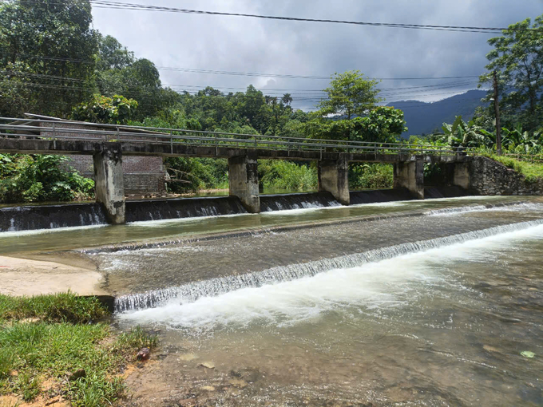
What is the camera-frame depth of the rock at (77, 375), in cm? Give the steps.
Edge pixels: (68, 379), (86, 373)
Actual size parallel to the image plane ≈ 14.8 cm
Size in the image = sqrt((86 - 68)^2 + (379 - 373)^2) = 19 px
Focal length ≈ 350 px
Distance = focal length * actual size / size in the image = 350 * 14.8 / 19 = 272.6 cm
